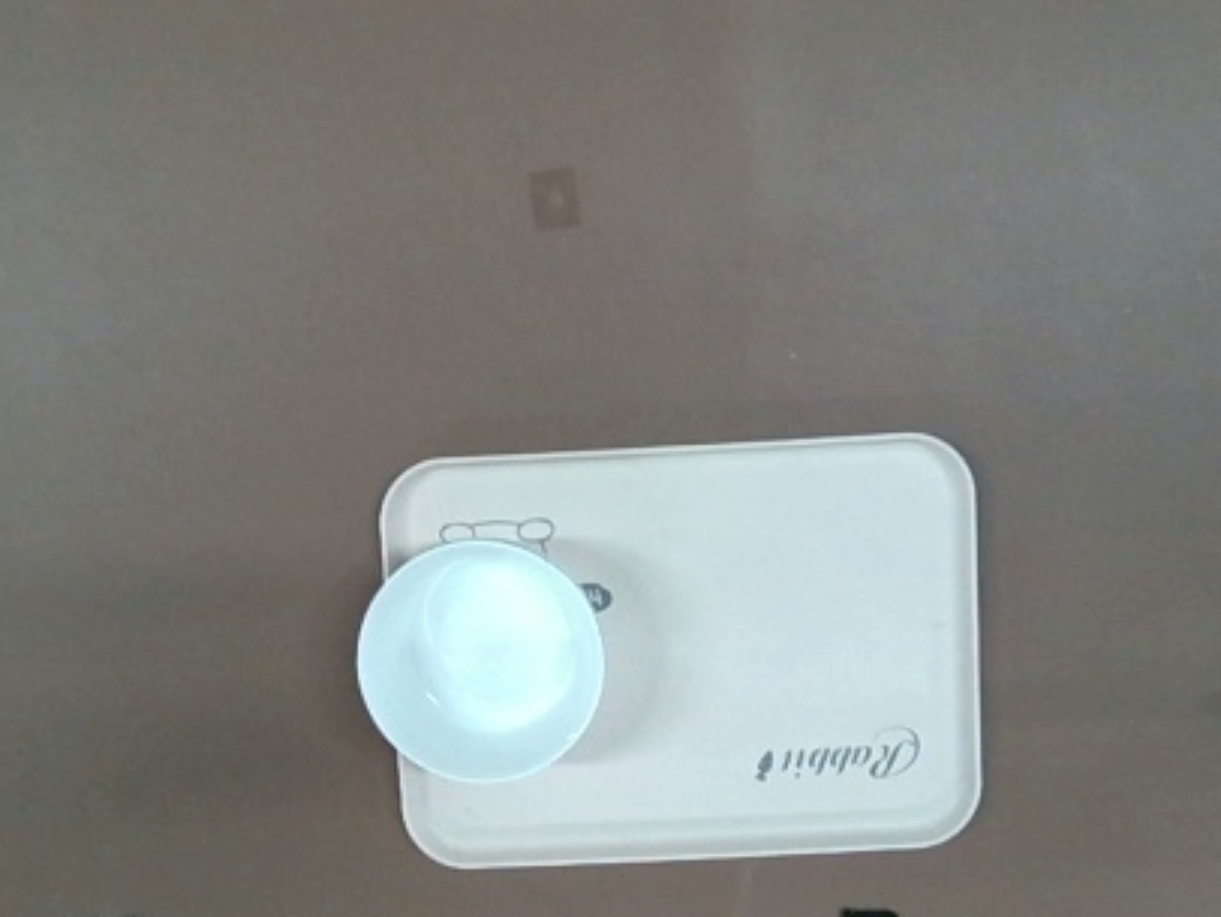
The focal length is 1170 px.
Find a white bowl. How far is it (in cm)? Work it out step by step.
Pixel: (479, 653)
Endpoints: (359, 661), (602, 661)
Size in pixels = 602 - 359 = 243 px
Physical size ≈ 11.8 cm
Distance = focal length · physical size / size in pixels = 1170 · 11.8 / 243 = 56.8 cm
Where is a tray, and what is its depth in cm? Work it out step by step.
Pixel: (786, 708)
Endpoints: (673, 449), (695, 857)
Size in pixels = √((695 - 673)² + (857 - 449)²) = 409 px
Physical size ≈ 21.9 cm
Distance = focal length · physical size / size in pixels = 1170 · 21.9 / 409 = 62.6 cm
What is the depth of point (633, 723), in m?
0.618
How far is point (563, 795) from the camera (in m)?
0.623
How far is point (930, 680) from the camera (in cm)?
61.1
